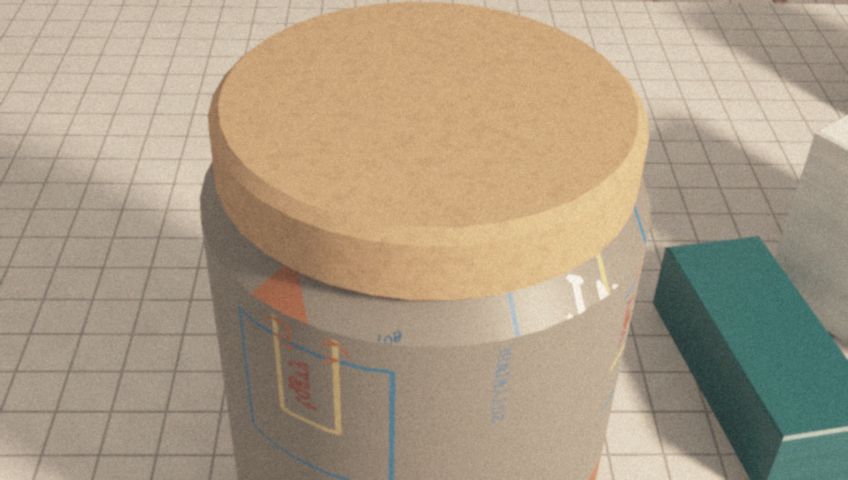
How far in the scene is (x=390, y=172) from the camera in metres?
0.165

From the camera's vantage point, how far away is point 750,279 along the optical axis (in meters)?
0.291

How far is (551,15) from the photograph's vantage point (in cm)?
46.3

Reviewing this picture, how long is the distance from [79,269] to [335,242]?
191 mm

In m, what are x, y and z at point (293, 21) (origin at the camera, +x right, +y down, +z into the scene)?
(-0.057, -0.096, 0.453)

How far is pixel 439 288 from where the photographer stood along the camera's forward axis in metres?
0.160

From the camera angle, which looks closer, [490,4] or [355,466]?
[355,466]

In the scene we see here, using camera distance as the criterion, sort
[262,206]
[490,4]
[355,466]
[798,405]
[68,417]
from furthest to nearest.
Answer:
[490,4], [68,417], [798,405], [355,466], [262,206]

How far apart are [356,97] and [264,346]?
1.83 inches

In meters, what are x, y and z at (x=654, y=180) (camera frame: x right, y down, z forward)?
(0.083, -0.021, 0.368)

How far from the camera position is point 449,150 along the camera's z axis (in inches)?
6.70

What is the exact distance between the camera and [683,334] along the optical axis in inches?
11.68

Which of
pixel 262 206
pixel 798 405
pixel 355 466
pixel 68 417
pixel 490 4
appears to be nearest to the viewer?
pixel 262 206

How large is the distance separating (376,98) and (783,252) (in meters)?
0.177

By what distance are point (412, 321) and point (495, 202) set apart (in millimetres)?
23

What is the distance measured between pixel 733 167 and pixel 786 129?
3.7 centimetres

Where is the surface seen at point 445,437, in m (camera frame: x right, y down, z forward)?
(0.004, 0.034, 0.177)

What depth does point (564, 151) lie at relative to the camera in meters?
0.171

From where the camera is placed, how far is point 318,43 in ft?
0.645

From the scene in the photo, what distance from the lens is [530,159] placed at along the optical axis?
169 mm

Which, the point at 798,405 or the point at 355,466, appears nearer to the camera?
the point at 355,466

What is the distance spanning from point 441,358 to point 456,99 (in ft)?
0.156

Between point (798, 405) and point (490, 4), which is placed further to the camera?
point (490, 4)
